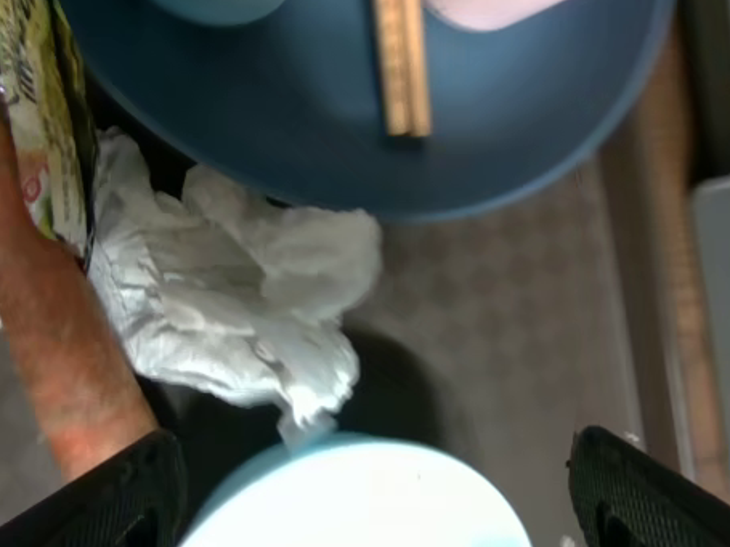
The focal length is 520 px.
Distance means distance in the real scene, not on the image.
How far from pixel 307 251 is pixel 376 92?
7.5cm

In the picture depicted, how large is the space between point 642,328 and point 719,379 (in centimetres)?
6.1

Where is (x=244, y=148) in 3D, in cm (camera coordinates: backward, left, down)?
(-15.3, 3.5, -3.7)

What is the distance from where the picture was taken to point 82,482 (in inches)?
2.85

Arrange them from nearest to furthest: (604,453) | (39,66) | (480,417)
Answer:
1. (604,453)
2. (39,66)
3. (480,417)

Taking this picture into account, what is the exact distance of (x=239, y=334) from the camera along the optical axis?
150 mm

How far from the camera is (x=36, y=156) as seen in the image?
135 mm

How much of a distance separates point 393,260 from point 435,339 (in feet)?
0.114

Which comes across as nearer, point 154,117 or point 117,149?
point 154,117

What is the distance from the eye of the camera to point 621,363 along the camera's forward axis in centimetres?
22.8

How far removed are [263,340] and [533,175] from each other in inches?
3.66

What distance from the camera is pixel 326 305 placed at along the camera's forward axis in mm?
143

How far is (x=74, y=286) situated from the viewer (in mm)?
143

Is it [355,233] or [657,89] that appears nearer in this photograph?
[355,233]

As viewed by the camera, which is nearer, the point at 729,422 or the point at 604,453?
the point at 604,453

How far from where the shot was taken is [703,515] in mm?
62

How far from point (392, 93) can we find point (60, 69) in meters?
0.100

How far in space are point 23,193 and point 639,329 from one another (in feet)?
0.760

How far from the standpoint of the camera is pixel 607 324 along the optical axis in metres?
0.225

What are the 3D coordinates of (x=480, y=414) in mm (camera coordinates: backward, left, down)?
(-206, -46, 56)

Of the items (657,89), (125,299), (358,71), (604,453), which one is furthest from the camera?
(657,89)

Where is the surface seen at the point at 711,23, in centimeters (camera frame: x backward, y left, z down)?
(-22.0, -14.9, -10.8)

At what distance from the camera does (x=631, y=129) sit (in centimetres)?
21.9
